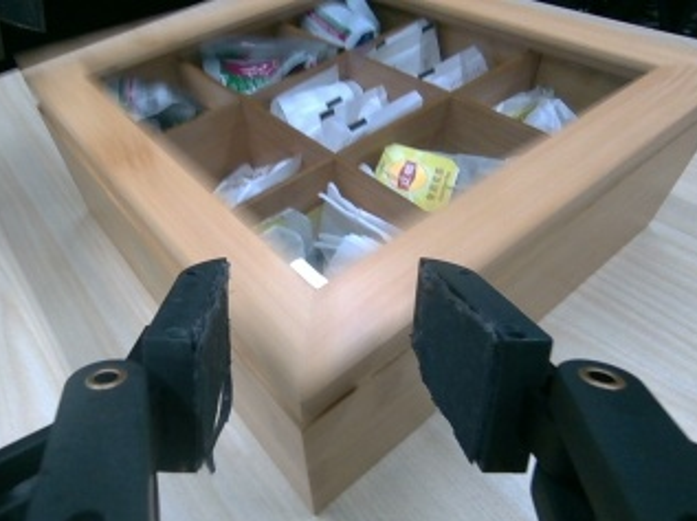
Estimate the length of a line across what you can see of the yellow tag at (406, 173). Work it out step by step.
True size ≈ 3.1 cm
Opposite edges: (378, 164), (451, 188)
Size in the image = √((451 - 378)² + (188 - 164)²) = 77 px
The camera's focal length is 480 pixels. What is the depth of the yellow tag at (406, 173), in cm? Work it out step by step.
Depth = focal length · true size / size in the image = 480 · 3.1 / 77 = 19.3 cm
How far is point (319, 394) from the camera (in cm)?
10.9
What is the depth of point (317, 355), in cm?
11.1
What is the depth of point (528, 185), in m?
0.146
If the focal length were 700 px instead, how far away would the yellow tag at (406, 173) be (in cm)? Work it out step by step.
Depth = focal length · true size / size in the image = 700 · 3.1 / 77 = 28.2 cm
